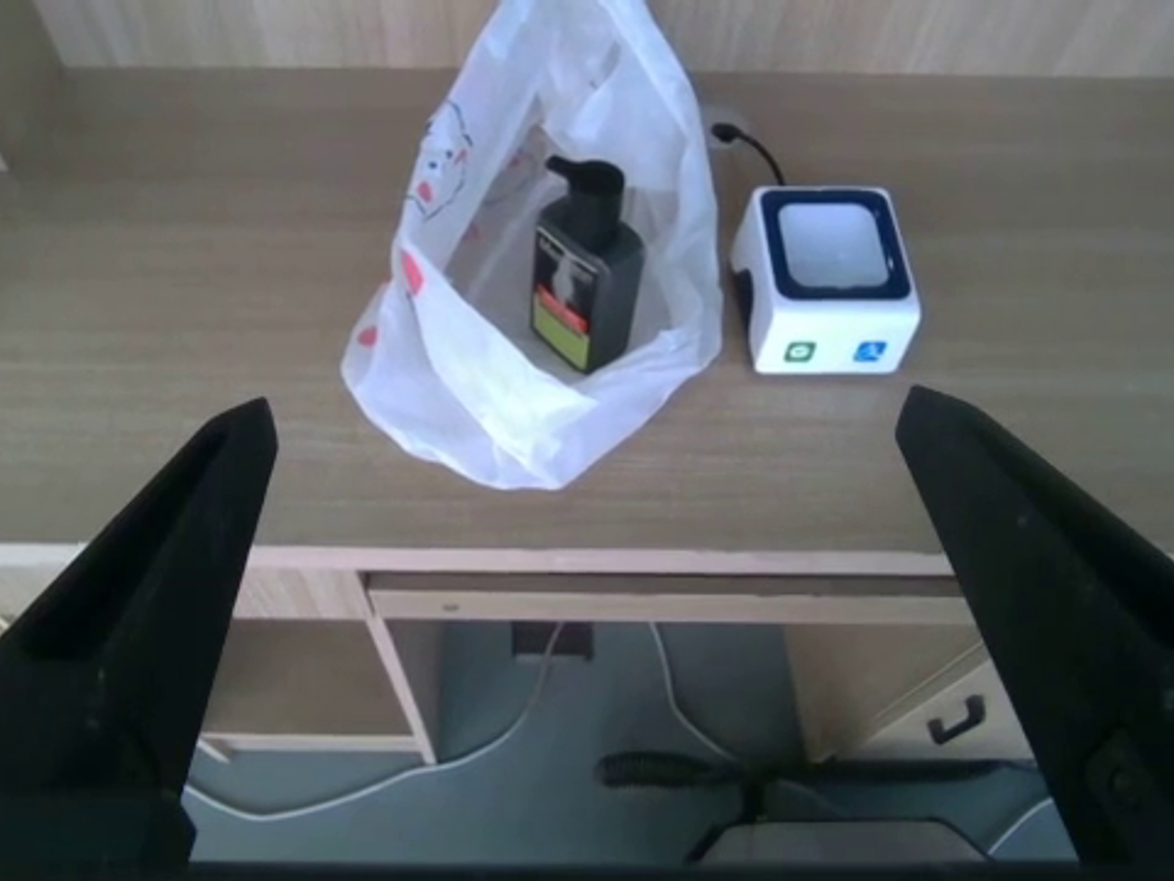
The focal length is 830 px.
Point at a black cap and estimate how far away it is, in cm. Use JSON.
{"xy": [593, 211], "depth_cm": 42.0}
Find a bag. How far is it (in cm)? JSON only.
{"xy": [571, 89], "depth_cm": 56.9}
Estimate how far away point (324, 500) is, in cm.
46.3
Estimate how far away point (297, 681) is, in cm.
99.6
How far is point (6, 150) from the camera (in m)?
0.622
